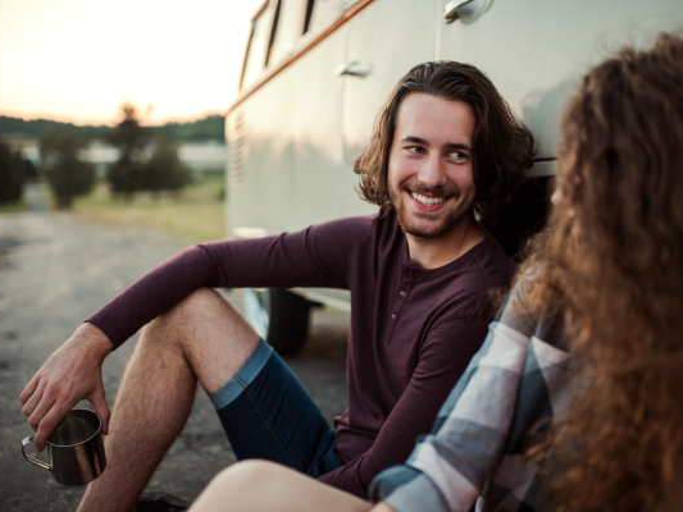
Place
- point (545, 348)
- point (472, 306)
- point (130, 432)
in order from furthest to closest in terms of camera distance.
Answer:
point (130, 432), point (472, 306), point (545, 348)

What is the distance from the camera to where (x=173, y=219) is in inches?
703

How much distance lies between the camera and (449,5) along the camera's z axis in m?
1.49

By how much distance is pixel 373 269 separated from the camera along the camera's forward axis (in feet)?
5.42

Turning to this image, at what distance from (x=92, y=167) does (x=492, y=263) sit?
127 feet

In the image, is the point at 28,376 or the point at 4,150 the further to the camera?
the point at 4,150

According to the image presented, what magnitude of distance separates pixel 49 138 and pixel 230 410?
40798 mm

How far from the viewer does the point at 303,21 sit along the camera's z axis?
9.88 feet

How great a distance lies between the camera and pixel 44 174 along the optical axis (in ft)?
112

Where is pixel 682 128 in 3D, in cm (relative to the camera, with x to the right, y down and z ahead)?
(51, -19, 76)

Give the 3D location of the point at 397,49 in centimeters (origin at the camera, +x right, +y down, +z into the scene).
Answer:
(21, -76, 187)

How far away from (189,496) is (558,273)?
173cm

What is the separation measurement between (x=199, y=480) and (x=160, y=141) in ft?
126

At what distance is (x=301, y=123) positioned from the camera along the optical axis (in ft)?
9.42

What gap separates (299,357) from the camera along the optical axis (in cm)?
365

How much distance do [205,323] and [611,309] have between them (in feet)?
4.14

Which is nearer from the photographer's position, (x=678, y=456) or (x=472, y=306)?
(x=678, y=456)

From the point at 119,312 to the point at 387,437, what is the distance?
37.9 inches

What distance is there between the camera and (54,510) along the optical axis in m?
1.87

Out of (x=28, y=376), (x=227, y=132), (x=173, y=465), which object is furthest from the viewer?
(x=227, y=132)

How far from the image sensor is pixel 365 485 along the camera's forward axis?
1.25 m

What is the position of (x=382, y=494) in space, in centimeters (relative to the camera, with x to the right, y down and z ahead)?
(7, 42, 90)

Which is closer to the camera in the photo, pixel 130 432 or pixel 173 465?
pixel 130 432
